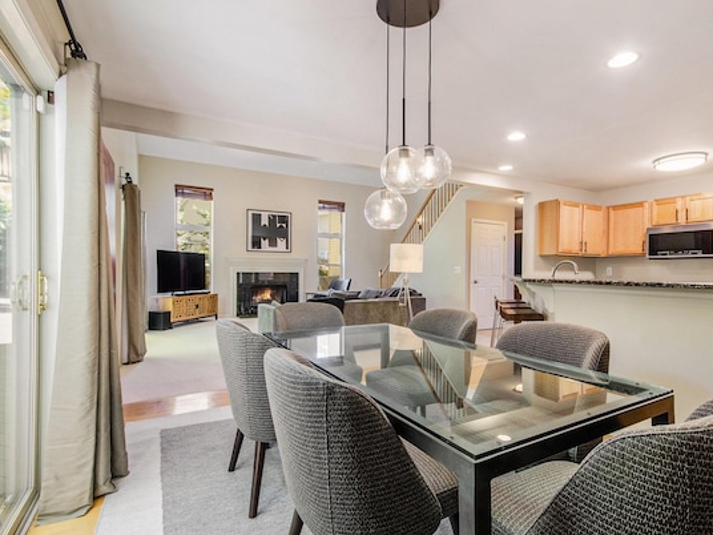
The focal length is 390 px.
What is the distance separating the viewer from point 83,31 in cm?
221

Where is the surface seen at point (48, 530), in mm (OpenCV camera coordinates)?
(-1345, 1155, 1789)

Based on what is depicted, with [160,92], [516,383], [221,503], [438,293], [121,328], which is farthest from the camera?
[438,293]

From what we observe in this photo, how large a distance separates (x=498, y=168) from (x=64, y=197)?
434cm

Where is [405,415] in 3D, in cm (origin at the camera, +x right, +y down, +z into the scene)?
(15, 45, 117)

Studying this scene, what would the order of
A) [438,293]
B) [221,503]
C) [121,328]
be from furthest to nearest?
[438,293] → [121,328] → [221,503]

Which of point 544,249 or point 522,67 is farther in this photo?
point 544,249

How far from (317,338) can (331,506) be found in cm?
163

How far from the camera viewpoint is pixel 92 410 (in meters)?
1.92

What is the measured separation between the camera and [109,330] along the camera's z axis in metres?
2.10

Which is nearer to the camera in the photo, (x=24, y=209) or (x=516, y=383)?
(x=516, y=383)

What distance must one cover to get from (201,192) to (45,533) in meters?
7.15

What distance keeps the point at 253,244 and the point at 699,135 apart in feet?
24.6

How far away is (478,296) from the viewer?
23.4 feet

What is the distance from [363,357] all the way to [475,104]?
212 cm

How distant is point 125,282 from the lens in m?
4.77

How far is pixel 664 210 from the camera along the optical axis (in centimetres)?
492

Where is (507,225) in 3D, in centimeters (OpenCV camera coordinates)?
(301, -83, 749)

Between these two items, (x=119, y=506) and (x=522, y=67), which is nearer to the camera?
(x=119, y=506)

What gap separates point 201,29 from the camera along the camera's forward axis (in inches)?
84.2

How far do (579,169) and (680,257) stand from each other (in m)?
1.77

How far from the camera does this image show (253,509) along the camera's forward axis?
178 centimetres

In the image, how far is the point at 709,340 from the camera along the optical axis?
2.30m
